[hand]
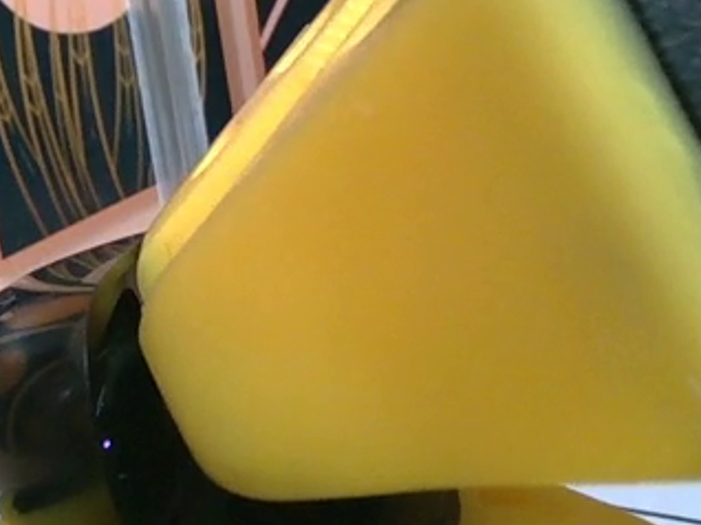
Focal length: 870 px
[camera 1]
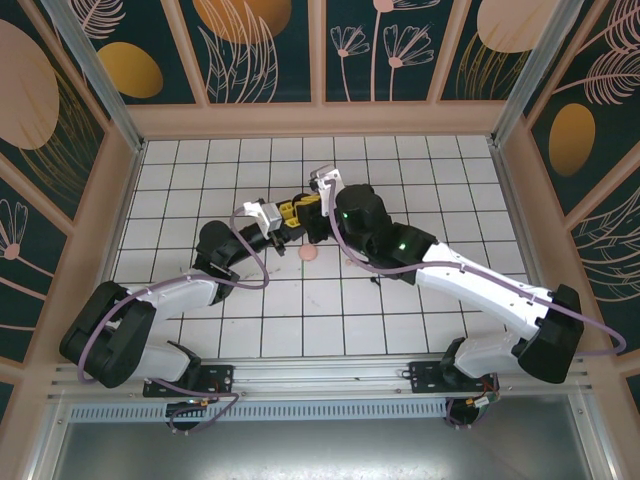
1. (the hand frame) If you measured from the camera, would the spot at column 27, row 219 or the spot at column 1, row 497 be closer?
the spot at column 1, row 497
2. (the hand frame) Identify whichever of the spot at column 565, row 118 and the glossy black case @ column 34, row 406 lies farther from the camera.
the glossy black case @ column 34, row 406
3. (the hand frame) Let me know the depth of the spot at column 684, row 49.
roughly 4.1 centimetres
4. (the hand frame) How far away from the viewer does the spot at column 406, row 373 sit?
roughly 5.3 centimetres
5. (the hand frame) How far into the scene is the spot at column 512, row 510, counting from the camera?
roughly 8.2 centimetres
